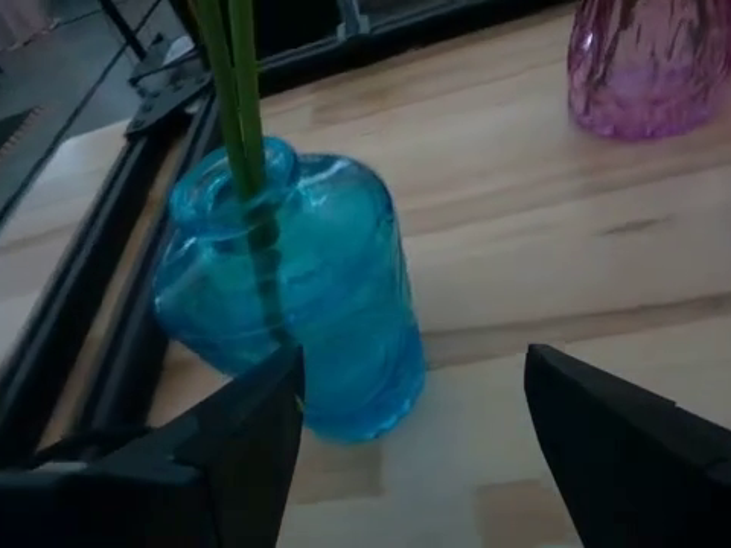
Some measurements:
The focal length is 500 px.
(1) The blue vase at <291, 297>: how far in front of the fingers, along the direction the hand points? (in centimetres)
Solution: Looks like 1.0 centimetres.
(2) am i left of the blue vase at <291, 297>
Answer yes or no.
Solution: No
